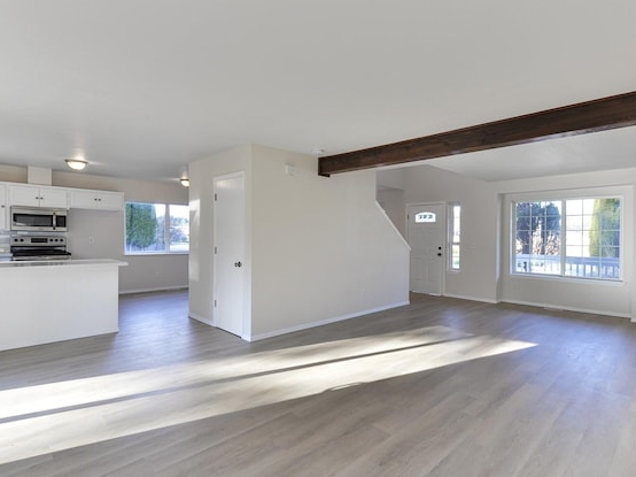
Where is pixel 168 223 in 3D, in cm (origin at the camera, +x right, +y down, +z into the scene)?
(-350, -34, 891)

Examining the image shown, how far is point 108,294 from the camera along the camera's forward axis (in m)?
5.08

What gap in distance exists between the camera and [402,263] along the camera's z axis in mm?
7012

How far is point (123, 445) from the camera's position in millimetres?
2407

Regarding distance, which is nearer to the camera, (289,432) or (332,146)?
(289,432)

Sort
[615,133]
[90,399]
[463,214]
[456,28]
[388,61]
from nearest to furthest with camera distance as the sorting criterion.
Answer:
[456,28]
[388,61]
[90,399]
[615,133]
[463,214]

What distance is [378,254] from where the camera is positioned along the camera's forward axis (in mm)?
6475

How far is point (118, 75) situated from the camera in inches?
108

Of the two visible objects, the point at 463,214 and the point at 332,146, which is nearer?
the point at 332,146

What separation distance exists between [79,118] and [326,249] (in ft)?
10.9

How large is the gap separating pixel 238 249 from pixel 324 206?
1.46 metres

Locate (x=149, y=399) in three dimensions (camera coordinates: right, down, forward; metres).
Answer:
(-1.35, 1.30, 3.05)

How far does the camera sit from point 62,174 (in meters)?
7.19

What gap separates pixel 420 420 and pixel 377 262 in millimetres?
3900

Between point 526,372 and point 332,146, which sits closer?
point 526,372

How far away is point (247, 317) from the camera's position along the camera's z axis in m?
4.71

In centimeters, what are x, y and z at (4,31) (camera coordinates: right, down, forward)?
(-176, -116, 220)

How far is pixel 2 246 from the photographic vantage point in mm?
6652

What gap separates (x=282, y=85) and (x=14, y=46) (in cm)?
164

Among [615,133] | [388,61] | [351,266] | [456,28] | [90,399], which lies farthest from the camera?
[351,266]

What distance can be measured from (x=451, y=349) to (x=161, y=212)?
7154 mm

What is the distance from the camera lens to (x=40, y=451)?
7.74ft

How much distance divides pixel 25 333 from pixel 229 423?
330 cm
